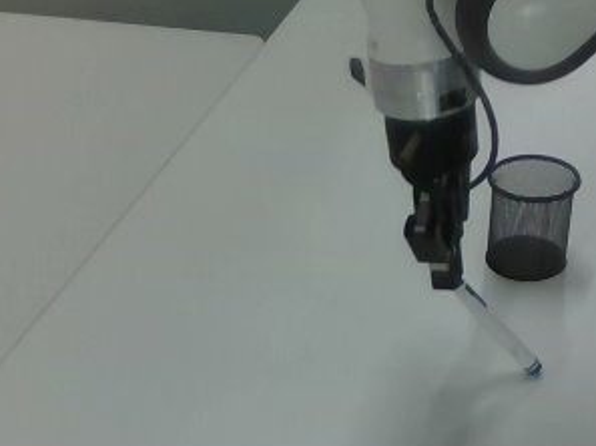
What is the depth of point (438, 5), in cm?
90.6
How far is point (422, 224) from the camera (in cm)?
99.8
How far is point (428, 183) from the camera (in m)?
1.00
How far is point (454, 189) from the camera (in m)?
1.02
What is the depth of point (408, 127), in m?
0.98
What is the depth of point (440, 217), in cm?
102.3
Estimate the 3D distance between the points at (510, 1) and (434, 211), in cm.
23.9
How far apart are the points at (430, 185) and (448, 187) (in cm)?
2.8
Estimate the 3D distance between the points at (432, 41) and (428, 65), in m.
0.02
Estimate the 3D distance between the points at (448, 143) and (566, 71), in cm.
14.9
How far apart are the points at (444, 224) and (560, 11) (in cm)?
27.3
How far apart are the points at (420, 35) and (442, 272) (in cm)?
22.7
